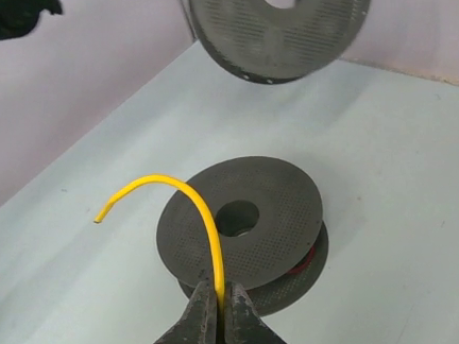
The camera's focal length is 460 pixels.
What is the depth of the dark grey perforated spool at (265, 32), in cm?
49.5
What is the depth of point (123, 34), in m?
0.892
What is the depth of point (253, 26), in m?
0.474
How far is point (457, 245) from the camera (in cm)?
50.7
